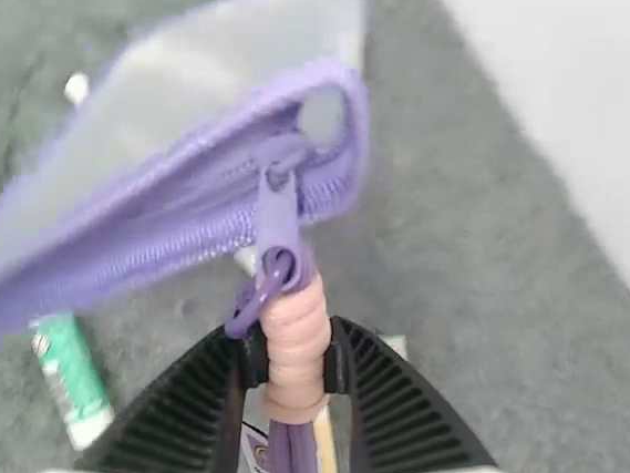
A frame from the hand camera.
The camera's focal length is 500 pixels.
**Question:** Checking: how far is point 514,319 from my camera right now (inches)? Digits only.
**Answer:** 14.8

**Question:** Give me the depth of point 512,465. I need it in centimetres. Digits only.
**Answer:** 35.8

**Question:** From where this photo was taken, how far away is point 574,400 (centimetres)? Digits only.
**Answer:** 39.4

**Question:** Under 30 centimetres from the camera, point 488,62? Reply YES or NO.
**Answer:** NO

